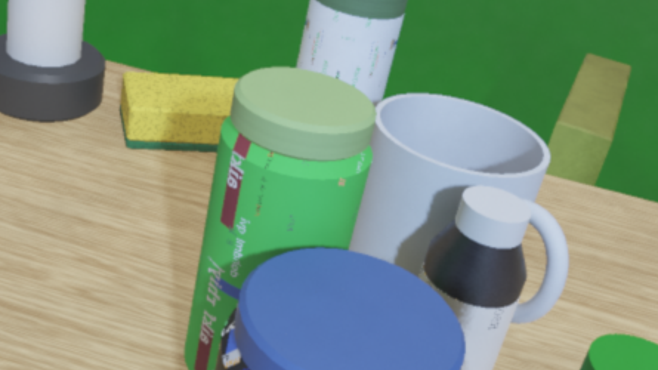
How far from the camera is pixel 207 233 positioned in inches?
13.93

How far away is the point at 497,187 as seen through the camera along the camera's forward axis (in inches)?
16.40

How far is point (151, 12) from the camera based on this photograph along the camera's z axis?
284.6 cm

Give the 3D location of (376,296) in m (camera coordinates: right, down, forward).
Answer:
(0.016, 0.039, 0.305)

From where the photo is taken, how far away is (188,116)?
55.6 cm

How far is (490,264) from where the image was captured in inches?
14.89

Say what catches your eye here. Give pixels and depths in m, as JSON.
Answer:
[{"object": "jar", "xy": [277, 188], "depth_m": 0.322}]

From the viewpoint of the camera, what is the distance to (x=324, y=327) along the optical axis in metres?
0.283

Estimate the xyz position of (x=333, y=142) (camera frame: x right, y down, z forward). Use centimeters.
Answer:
(0.2, -1.6, 31.7)

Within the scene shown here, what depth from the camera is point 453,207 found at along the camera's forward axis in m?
0.420

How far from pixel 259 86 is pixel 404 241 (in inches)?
5.43

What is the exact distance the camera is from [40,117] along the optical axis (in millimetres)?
557
